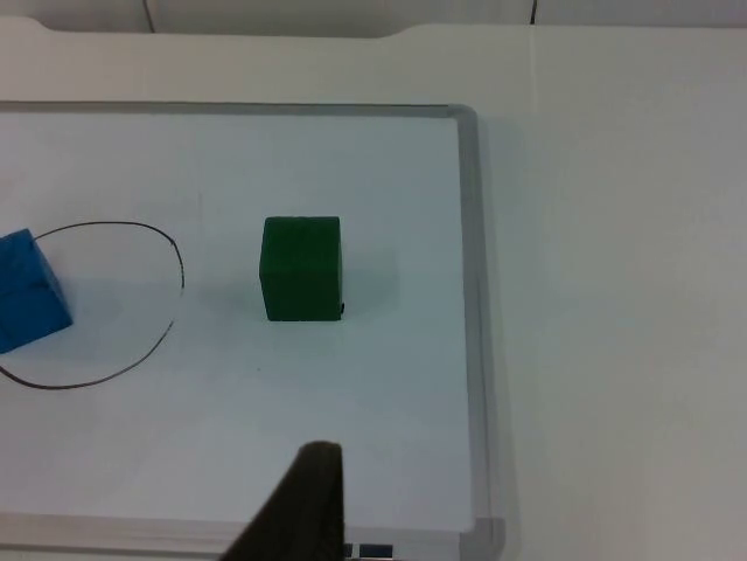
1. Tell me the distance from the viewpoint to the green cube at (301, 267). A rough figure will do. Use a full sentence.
The depth of the green cube at (301, 267) is 43 centimetres.
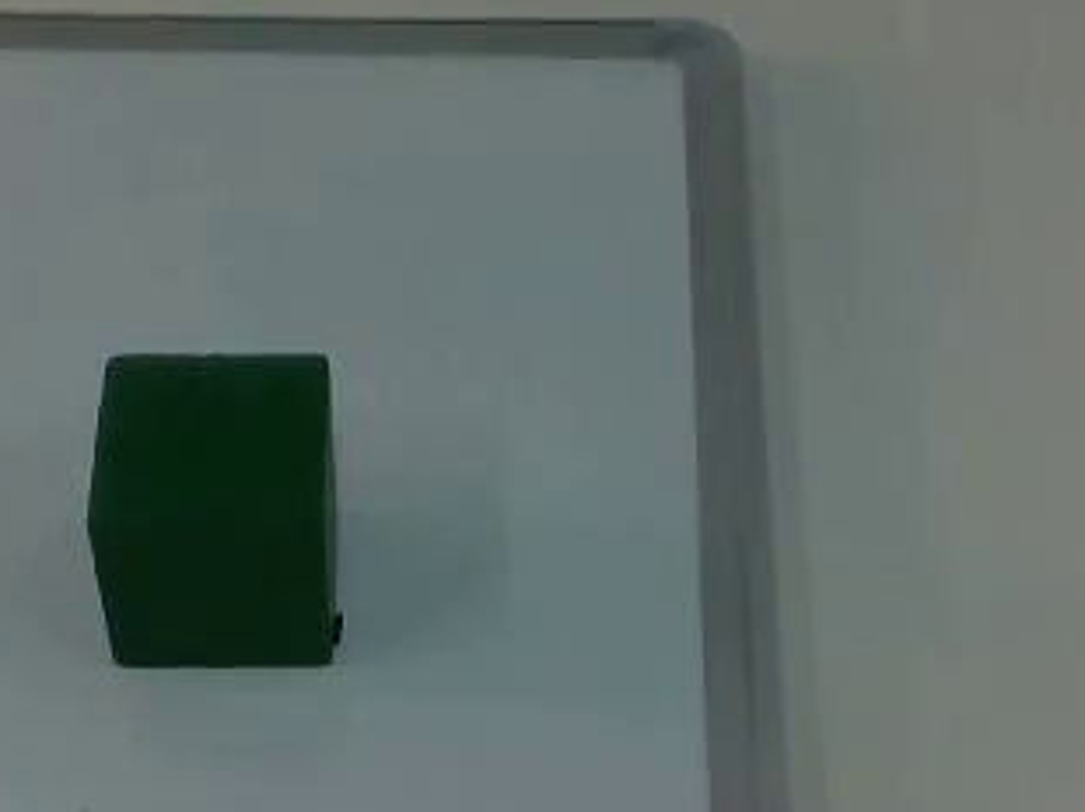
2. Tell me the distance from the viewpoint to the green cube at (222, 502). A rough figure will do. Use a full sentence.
The depth of the green cube at (222, 502) is 43 centimetres.
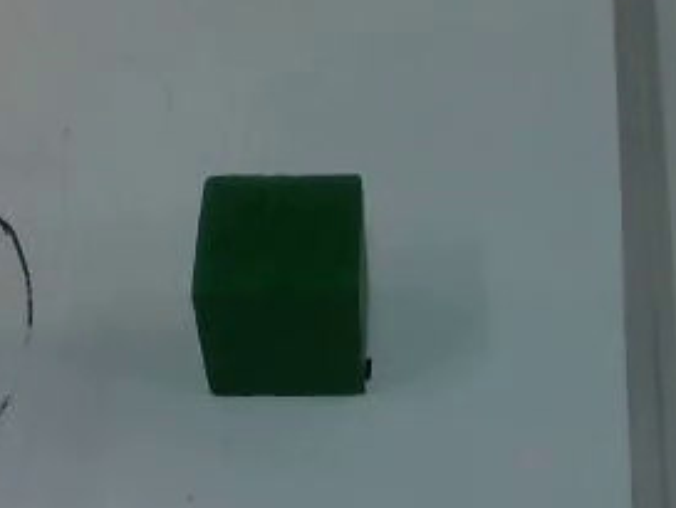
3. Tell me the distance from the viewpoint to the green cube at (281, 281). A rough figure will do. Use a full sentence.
The depth of the green cube at (281, 281) is 43 centimetres.
